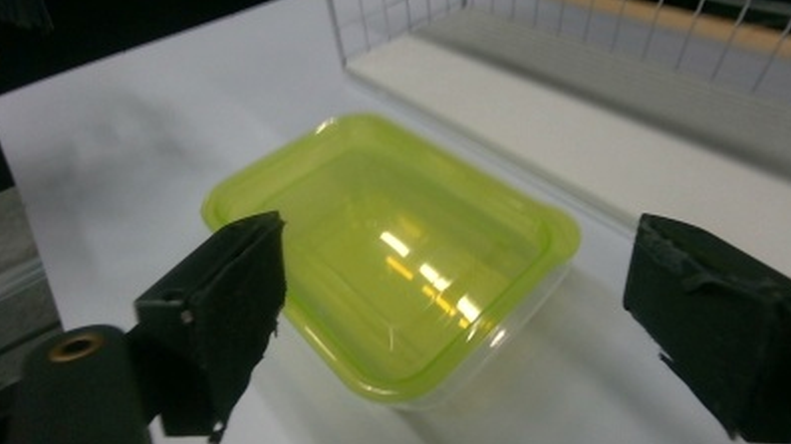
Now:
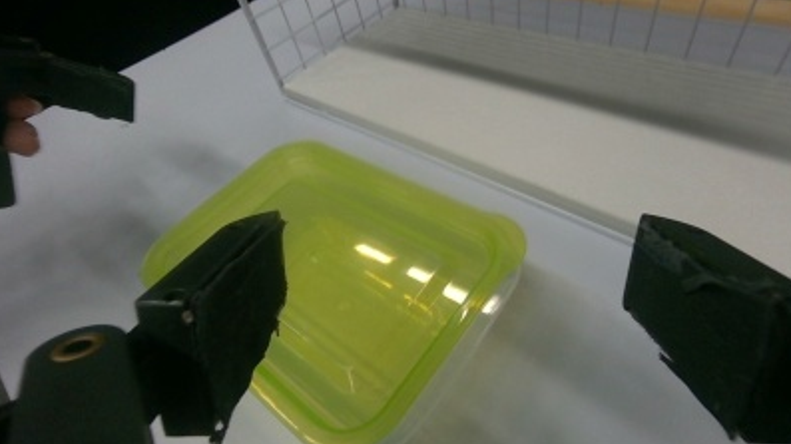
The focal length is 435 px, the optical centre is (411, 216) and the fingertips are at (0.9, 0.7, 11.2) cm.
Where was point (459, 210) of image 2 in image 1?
[516, 198]
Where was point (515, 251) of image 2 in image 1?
[568, 244]
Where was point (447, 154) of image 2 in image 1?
[500, 149]
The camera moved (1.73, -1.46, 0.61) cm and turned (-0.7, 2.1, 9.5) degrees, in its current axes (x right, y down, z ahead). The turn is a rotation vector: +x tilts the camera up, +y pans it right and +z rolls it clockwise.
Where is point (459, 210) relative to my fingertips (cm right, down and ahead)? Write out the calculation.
Match in image 1: (516, 198)
Lens distortion: small
Corrected for the turn = (516, 198) rotated by (0.7, -2.1, -9.5) degrees = (495, 177)
Parallax in x = 495 - 459 = 36 px
Pixels from centre = 495 - 411 = 84 px
Depth = (focal length * move right - pixels from centre * move ahead) / parallax = (435 * 1.73 - 84 * 0.61) / 36 = (752.55 - 51.24) / 36 = 701.31 / 36 = 19.5 cm
Right of the camera = (x - centre x) * depth / focal length = (459 - 411) * 19.5 / 435 = 2.2 cm
Down from the camera = (y - centre y) * depth / focal length = (210 - 216) * 19.5 / 435 = -0.3 cm
Offset = (right, down, depth) - fingertips = (2.2, -0.3, 19.5) - (0.9, 0.7, 11.2) = (1.3, -1.0, 8.3) cm
Between the fingers? no
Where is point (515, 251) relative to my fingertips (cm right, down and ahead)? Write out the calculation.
Match in image 1: (568, 244)
Lens distortion: small
Corrected for the turn = (568, 244) rotated by (0.7, -2.1, -9.5) degrees = (552, 214)
Parallax in x = 552 - 515 = 37 px
Pixels from centre = 552 - 411 = 141 px
Depth = (focal length * move right - pixels from centre * move ahead) / parallax = (435 * 1.73 - 141 * 0.61) / 37 = (752.55 - 86.01) / 37 = 666.54 / 37 = 18.0 cm
Right of the camera = (x - centre x) * depth / focal length = (515 - 411) * 18.0 / 435 = 4.3 cm
Down from the camera = (y - centre y) * depth / focal length = (251 - 216) * 18.0 / 435 = 1.4 cm
Offset = (right, down, depth) - fingertips = (4.3, 1.4, 18.0) - (0.9, 0.7, 11.2) = (3.4, 0.7, 6.8) cm
Between the fingers? no
